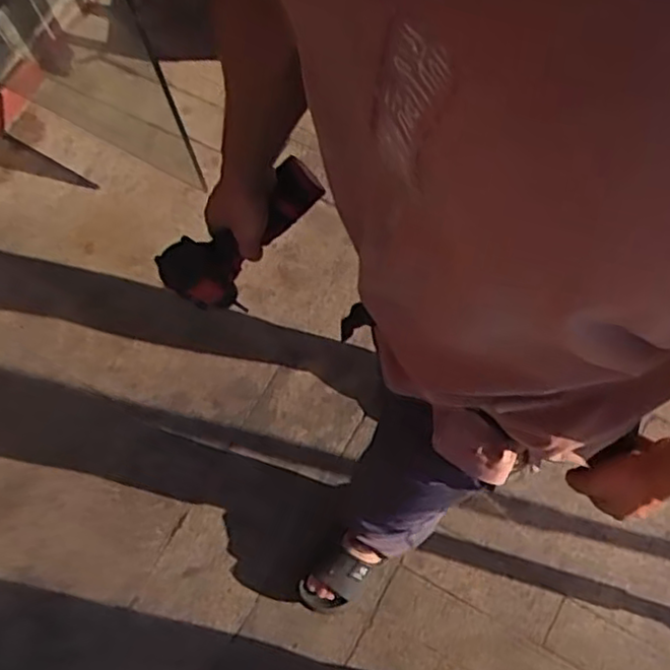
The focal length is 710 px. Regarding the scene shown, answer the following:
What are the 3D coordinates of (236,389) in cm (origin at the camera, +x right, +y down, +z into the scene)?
(-19.1, 10.6, 137.6)

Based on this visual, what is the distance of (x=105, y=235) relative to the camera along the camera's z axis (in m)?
1.43

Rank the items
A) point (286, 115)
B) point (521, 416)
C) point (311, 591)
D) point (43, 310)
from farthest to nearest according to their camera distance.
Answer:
point (43, 310), point (311, 591), point (286, 115), point (521, 416)

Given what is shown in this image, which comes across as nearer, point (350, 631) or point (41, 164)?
point (350, 631)

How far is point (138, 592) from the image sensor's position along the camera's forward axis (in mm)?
1254

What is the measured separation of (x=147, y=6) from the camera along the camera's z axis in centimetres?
159.3

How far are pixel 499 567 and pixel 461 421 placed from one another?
2.616 ft

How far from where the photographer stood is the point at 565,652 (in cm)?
122.1

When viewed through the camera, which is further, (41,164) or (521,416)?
(41,164)

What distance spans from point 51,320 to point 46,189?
264mm

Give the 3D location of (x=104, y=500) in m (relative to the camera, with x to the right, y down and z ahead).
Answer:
(-0.432, 0.312, 1.335)

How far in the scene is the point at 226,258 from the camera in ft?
2.54

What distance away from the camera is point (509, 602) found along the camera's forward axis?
1.24m

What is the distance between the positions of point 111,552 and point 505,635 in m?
0.72

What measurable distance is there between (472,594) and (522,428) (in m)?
0.83

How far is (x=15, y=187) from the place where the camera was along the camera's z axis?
145.0 cm

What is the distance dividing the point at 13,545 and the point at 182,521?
0.991 ft

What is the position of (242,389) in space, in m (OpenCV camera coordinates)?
(-0.179, 0.106, 1.375)

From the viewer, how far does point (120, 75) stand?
1.58m

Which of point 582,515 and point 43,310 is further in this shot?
point 43,310

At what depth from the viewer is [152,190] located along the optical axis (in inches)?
57.33

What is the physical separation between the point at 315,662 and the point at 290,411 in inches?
17.63

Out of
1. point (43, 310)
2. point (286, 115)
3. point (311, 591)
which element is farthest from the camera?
point (43, 310)
